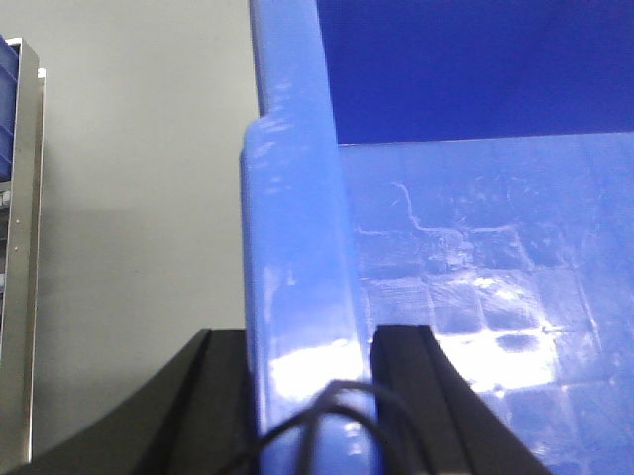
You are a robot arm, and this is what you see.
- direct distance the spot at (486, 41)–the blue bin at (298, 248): 0.197 metres
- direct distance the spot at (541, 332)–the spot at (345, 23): 0.200 metres
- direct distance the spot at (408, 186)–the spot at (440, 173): 0.023 metres
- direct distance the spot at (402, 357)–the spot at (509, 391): 0.208 metres
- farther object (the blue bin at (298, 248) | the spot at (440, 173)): the spot at (440, 173)
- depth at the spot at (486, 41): 0.249 metres
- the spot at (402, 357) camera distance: 0.092 metres
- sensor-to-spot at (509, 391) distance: 0.266 metres
